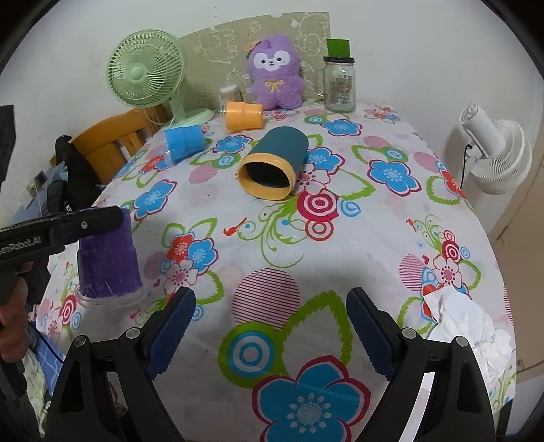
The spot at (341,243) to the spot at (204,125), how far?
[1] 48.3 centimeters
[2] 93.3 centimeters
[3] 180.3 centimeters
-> [1]
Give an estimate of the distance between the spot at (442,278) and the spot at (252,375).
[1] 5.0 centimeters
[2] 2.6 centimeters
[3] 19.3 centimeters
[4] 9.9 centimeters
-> [3]
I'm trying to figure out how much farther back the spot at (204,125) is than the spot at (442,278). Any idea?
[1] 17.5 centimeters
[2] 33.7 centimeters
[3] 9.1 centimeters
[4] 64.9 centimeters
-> [2]
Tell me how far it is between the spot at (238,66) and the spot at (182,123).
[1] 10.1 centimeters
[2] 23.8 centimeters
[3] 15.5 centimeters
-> [2]
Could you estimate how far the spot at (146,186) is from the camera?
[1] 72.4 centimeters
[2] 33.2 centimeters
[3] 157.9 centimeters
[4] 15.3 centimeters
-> [2]
